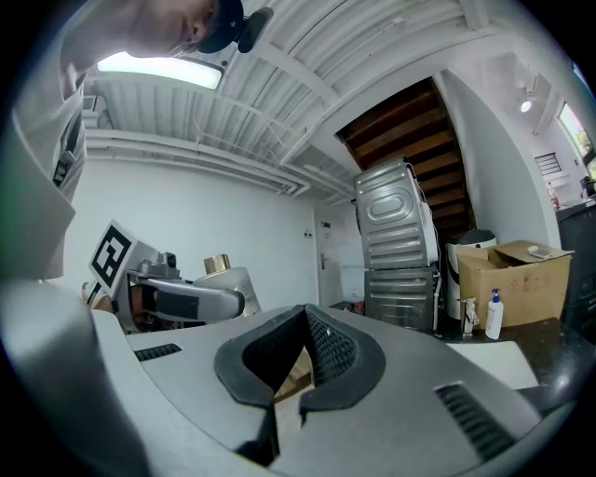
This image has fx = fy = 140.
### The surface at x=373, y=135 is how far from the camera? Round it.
1.4 meters

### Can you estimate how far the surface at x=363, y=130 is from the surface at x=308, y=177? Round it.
1.2 meters

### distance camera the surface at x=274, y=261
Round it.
2.1 meters

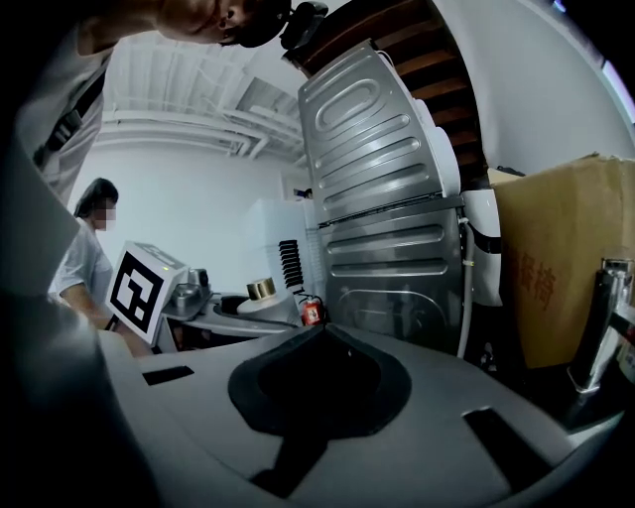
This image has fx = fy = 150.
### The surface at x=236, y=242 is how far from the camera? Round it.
1.6 meters

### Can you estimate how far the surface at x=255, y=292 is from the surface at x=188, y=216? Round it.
1.8 meters

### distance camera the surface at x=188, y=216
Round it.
1.3 meters

